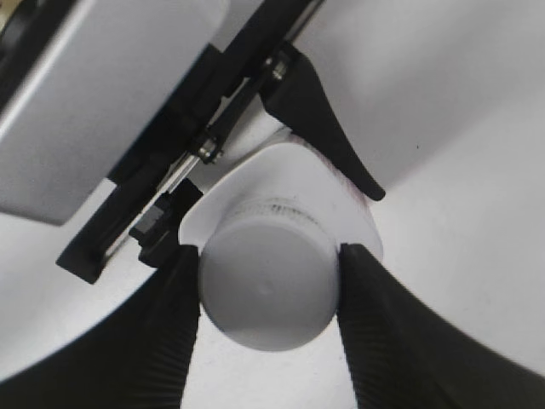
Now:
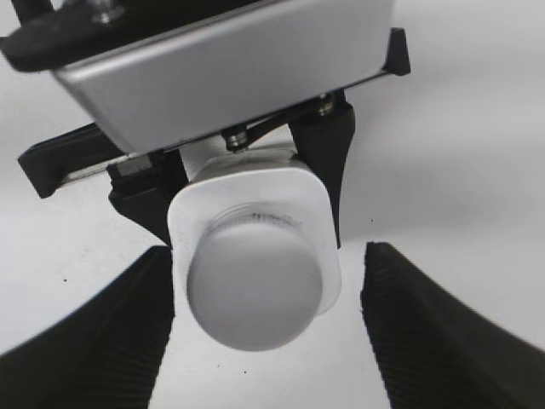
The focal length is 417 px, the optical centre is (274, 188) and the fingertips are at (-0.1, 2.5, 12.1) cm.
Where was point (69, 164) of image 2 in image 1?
[99, 244]
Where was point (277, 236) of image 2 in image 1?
[261, 227]
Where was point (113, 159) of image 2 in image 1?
[132, 222]
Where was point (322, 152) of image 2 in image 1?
[301, 113]
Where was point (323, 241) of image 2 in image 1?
[332, 204]
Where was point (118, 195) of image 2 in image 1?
[146, 251]
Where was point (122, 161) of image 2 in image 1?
[138, 220]
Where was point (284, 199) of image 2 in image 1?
[267, 183]
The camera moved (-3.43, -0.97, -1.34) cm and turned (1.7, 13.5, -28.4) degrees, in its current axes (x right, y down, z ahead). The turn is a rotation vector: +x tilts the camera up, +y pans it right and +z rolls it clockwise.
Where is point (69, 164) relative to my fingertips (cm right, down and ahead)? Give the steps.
In image 1: (99, 244)
Lens distortion: small
With the camera's turn undone = (99, 244) rotated by (-1.7, -13.5, 28.4) degrees = (-38, 135)
Parallax in x = -38 - 69 = -107 px
Pixels from centre = -38 - 274 = -312 px
Depth = (focal length · move right - pixels from centre · move ahead) / parallax = (417 · (-3.43) - (-312) · (-1.34)) / (-107) = (-1430.31 - 418.08) / (-107) = -1848.39 / (-107) = 17.3 cm
Right of the camera = (x - centre x) · depth / focal length = (69 - 274) · 17.3 / 417 = -8.5 cm
Down from the camera = (y - centre y) · depth / focal length = (164 - 188) · 17.3 / 417 = -1.0 cm
From the fingertips = (right, down, depth) - fingertips = (-8.5, -1.0, 17.3) - (-0.1, 2.5, 12.1) = (-8.4, -3.5, 5.2) cm
Is that point where the fingertips would close? no
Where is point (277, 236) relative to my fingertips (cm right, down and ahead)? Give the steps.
In image 1: (261, 227)
Lens distortion: small
With the camera's turn undone = (261, 227) rotated by (-1.7, -13.5, 28.4) degrees = (143, 205)
Parallax in x = 143 - 277 = -134 px
Pixels from centre = 143 - 274 = -131 px
Depth = (focal length · move right - pixels from centre · move ahead) / parallax = (417 · (-3.43) - (-131) · (-1.34)) / (-134) = (-1430.31 - 175.54) / (-134) = -1605.85 / (-134) = 12.0 cm
Right of the camera = (x - centre x) · depth / focal length = (277 - 274) · 12.0 / 417 = 0.1 cm
Down from the camera = (y - centre y) · depth / focal length = (236 - 188) · 12.0 / 417 = 1.4 cm
From the fingertips = (right, down, depth) - fingertips = (0.1, 1.4, 12.0) - (-0.1, 2.5, 12.1) = (0.2, -1.1, -0.1) cm
Is that point where the fingertips would close? maybe
